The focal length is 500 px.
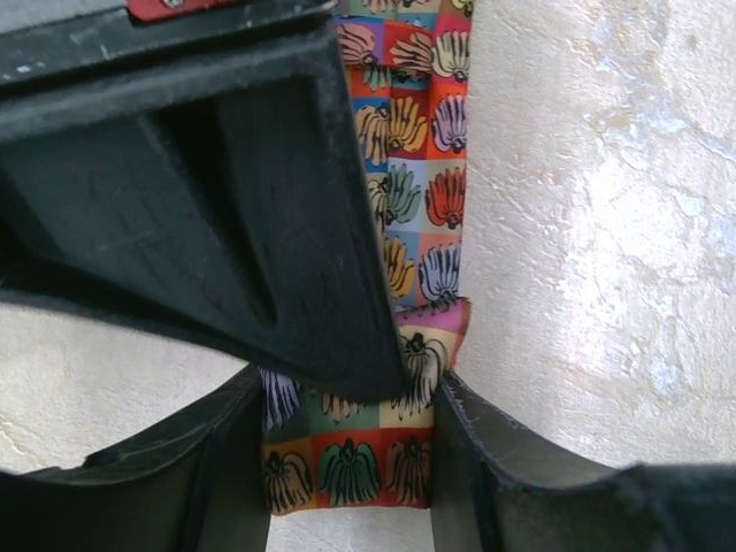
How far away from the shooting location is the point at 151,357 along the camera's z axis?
16.4 centimetres

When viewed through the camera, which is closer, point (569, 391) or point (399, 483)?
point (399, 483)

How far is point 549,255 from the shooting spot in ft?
0.505

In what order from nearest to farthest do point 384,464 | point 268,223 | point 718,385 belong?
point 268,223
point 384,464
point 718,385

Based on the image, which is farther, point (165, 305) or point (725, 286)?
point (725, 286)

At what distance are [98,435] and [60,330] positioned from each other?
37mm

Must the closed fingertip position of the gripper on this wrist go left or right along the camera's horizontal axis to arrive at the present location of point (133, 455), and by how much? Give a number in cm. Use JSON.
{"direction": "left", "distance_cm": 3.0}

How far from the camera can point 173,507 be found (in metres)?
0.065

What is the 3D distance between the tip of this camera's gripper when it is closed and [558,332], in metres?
0.064

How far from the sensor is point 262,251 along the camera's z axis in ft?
0.261

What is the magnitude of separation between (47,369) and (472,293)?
0.469 feet

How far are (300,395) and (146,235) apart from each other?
58 mm

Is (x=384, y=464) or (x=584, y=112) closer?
(x=384, y=464)

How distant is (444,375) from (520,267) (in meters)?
0.054

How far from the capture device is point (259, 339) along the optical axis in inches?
3.58

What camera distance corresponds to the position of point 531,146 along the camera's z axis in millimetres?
156

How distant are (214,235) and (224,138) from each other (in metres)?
0.015

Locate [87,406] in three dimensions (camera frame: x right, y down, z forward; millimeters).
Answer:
(-93, 43, 165)

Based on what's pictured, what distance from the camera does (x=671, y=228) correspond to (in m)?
0.151

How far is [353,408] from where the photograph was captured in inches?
4.65

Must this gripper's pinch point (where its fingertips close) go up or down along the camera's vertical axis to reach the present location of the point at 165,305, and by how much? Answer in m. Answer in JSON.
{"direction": "up", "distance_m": 0.020}

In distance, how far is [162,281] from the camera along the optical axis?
3.22 inches

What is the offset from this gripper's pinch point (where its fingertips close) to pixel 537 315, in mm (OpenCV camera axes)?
(57, -13, 5)

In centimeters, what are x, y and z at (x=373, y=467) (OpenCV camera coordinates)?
(0.1, 4.7, 12.1)

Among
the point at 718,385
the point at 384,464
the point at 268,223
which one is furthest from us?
the point at 718,385

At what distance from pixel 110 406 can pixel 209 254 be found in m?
0.115

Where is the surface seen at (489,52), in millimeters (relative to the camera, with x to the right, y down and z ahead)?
(39, -72, 158)
